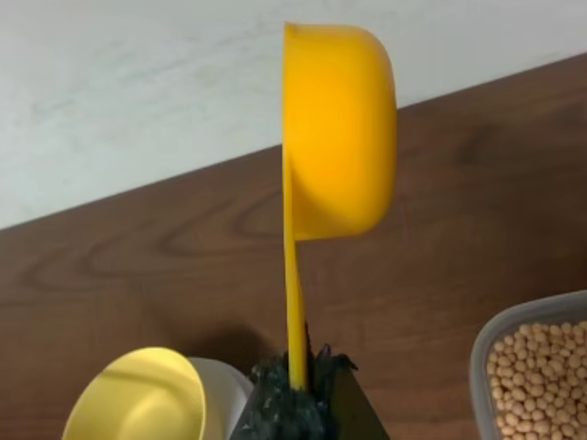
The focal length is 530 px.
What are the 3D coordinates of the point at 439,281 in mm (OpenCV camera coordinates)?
(119, 50, 427)

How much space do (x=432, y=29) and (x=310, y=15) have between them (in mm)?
118

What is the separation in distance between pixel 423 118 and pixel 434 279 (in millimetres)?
193

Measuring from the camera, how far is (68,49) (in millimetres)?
507

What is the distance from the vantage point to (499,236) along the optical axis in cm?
43.0

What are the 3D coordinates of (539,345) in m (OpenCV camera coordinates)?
(0.144, 0.074, 0.306)

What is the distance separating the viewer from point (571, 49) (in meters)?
0.511

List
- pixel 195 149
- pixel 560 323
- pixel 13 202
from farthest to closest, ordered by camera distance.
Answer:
pixel 13 202 > pixel 195 149 > pixel 560 323

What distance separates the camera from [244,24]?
490 mm

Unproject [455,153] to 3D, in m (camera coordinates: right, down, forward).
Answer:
(0.154, -0.063, 0.500)

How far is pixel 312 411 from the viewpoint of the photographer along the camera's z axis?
7.5cm

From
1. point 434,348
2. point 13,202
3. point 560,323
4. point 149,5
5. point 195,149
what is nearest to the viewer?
point 560,323

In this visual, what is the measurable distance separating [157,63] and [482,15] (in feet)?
1.033

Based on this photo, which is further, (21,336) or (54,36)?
(21,336)

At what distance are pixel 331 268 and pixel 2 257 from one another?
1.536 feet

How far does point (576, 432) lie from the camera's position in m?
0.274

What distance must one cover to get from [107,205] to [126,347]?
22.0cm

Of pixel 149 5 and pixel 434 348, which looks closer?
pixel 434 348

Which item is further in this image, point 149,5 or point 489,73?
point 489,73

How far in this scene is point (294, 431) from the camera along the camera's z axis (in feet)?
0.236

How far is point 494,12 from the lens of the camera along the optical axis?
48.1 centimetres

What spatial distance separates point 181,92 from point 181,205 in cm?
13.1

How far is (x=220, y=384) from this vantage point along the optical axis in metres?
0.396
